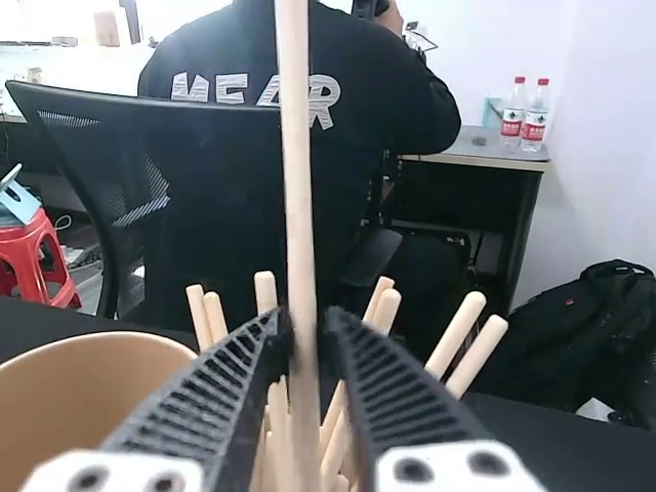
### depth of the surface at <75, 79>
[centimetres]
approximately 191.6 centimetres

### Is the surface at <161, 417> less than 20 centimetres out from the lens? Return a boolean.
true

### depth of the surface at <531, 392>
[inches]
approximately 45.4 inches

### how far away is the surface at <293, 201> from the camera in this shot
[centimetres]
approximately 13.3 centimetres

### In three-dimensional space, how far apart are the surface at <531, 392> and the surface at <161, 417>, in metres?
approximately 1.246 metres

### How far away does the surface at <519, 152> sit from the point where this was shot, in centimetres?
approximately 140.8 centimetres

